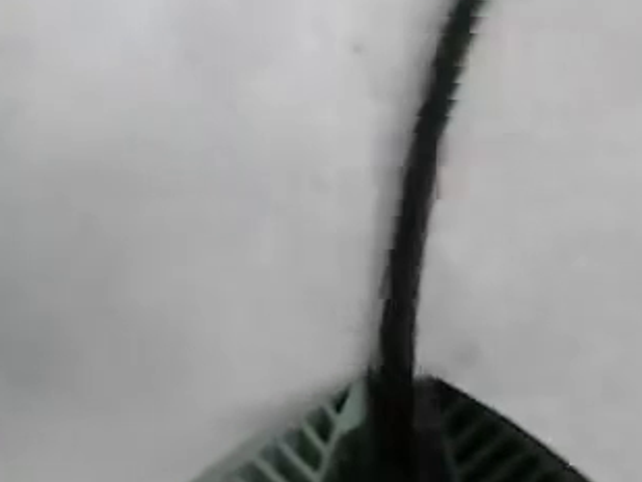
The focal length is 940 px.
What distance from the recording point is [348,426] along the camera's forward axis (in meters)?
0.11

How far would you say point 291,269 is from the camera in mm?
121

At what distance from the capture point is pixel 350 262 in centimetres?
12.0

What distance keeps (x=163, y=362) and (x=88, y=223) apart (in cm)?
2.1

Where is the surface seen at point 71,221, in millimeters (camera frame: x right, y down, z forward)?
(-31, -2, 123)

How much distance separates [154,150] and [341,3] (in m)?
0.03

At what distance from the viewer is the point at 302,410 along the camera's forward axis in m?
0.13

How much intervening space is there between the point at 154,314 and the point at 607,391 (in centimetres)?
6.1

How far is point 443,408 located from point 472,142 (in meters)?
0.03

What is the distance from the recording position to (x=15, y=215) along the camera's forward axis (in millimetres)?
123

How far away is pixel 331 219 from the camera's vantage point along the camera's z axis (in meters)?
0.12

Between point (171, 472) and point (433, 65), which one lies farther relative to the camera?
point (171, 472)

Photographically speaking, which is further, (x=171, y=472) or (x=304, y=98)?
(x=171, y=472)

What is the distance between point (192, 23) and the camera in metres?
0.11

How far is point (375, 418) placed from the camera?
0.399 feet

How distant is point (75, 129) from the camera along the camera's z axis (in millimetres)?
118

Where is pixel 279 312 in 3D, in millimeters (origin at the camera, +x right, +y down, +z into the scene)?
(-5, 9, 124)

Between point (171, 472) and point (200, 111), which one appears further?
point (171, 472)

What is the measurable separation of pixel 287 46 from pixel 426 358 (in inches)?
1.74

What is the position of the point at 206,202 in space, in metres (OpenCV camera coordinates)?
(-0.014, -0.005, 0.119)

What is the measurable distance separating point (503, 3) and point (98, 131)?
0.167ft
